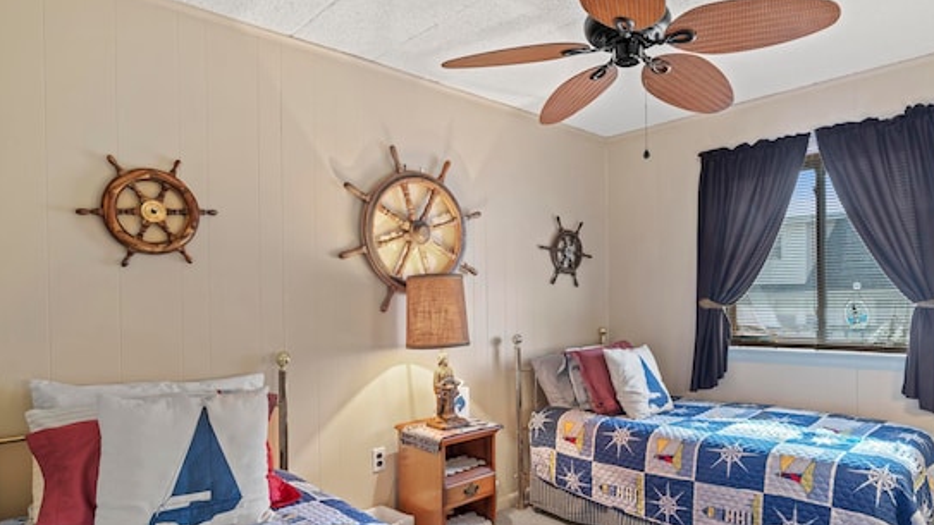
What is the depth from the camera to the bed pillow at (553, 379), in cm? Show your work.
Edges: (546, 352), (560, 407)
Real size across the line of sight ≈ 36.6 cm
Size in pixels = √((560 − 546)² + (407 − 352)²) = 57 px
Focal length ≈ 570 px
Depth = focal length × real size / size in pixels = 570 × 36.6 / 57 = 366.0 cm
